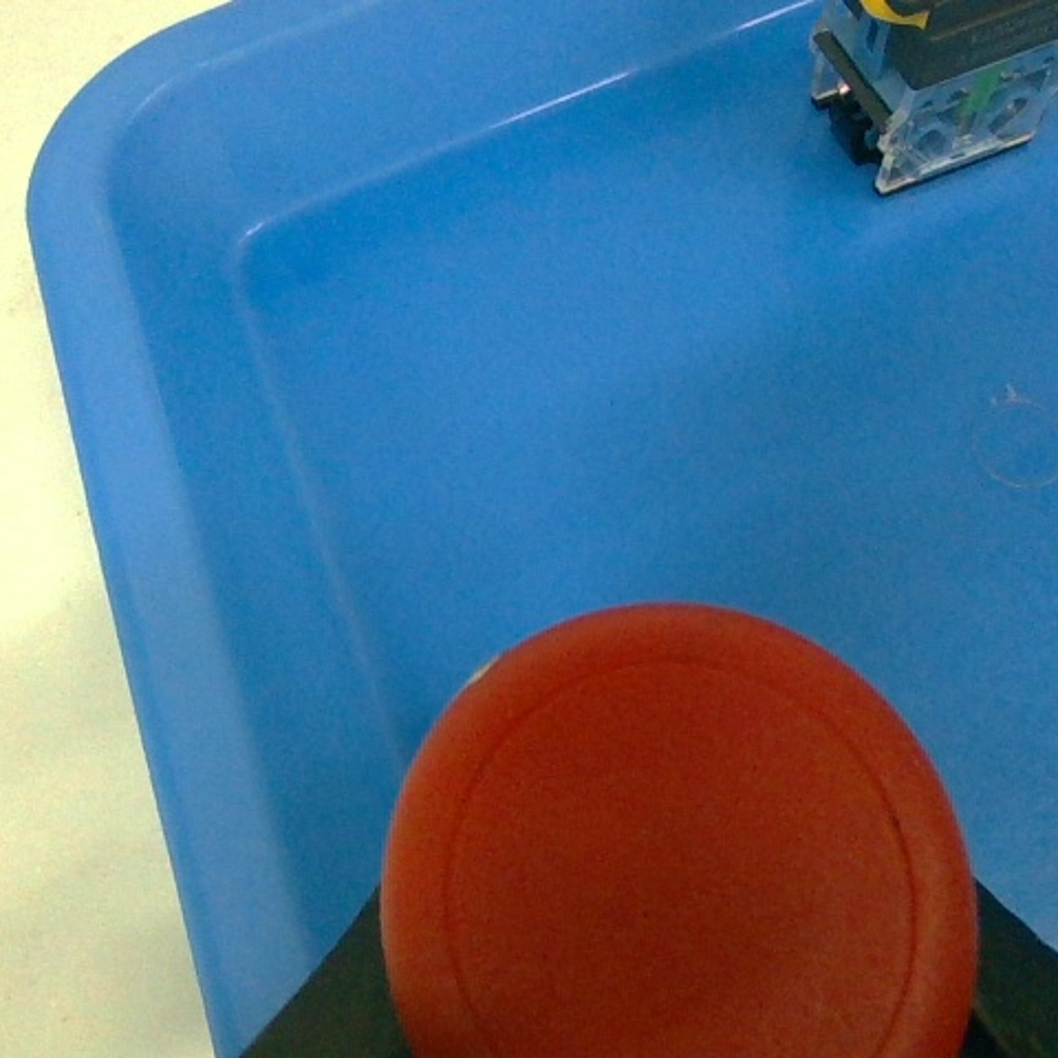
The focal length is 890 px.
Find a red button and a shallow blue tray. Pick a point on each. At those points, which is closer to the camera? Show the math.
Red button: at (675, 838), depth ≈ 6.3 cm
Shallow blue tray: at (481, 320), depth ≈ 16.2 cm
Depths: 6.3 < 16.2
Closer to the camera: red button
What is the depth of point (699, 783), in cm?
6.4
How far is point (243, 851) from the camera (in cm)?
10.4
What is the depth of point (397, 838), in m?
0.066
